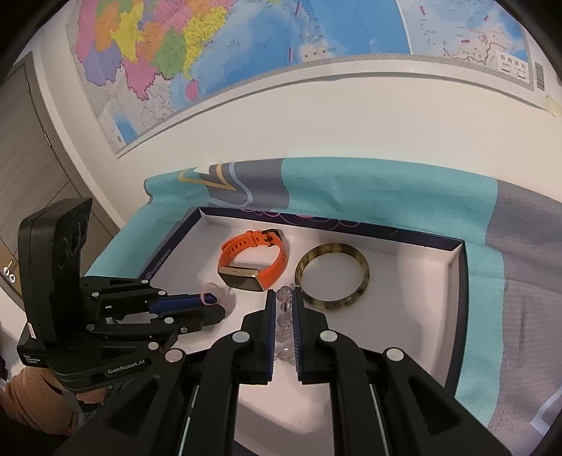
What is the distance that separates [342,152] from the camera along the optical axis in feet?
0.723

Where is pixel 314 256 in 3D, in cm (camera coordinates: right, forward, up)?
(2.9, 19.3, -1.2)

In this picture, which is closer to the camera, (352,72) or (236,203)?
(352,72)

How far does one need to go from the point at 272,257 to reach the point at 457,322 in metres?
0.171

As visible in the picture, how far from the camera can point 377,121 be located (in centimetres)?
17.4

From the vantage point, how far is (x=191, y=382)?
0.193 feet

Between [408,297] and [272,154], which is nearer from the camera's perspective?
[408,297]

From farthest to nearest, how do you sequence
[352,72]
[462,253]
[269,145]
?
1. [269,145]
2. [352,72]
3. [462,253]

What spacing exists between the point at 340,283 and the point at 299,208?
0.458ft

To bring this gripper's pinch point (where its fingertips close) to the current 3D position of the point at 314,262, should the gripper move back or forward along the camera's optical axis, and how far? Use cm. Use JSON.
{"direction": "forward", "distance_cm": 6.1}

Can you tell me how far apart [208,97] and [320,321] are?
30.1cm

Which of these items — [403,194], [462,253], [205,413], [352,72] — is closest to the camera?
[205,413]

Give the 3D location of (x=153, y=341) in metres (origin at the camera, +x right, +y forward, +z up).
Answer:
(-0.084, 0.112, -0.064)

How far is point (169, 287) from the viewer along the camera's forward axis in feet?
0.728

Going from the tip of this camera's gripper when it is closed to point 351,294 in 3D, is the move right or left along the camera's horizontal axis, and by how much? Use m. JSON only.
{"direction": "right", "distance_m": 0.051}

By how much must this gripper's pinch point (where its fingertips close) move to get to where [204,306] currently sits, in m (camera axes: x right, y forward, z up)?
(-0.063, 0.030, -0.015)

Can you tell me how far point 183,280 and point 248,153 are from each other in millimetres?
192

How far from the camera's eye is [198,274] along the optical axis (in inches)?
8.90

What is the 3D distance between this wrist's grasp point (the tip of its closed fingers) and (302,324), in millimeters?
44

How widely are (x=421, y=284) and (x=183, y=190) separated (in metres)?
0.427

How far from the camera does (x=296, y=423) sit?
0.106m

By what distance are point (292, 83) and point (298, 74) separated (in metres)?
0.013

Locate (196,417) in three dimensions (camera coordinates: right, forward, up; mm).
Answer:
(-21, 37, -43)

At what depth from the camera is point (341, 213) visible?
0.249 m

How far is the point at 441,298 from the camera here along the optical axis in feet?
0.423

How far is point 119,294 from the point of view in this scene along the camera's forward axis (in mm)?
141

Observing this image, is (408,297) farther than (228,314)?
No
